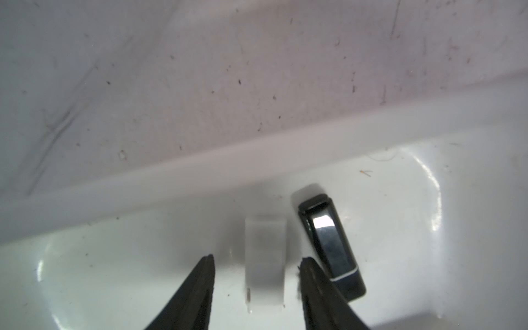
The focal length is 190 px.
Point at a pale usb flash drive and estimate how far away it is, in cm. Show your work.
Position in the image: (265, 254)
Edges: (266, 215), (266, 312)
Apparent size = 312 - 215 = 97 px
True size ≈ 4.9 cm
Distance from the camera = focal length * true size / apparent size = 190 * 4.9 / 97 = 9.6 cm
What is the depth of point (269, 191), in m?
0.095
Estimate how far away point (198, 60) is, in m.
0.086
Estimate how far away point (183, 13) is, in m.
0.083
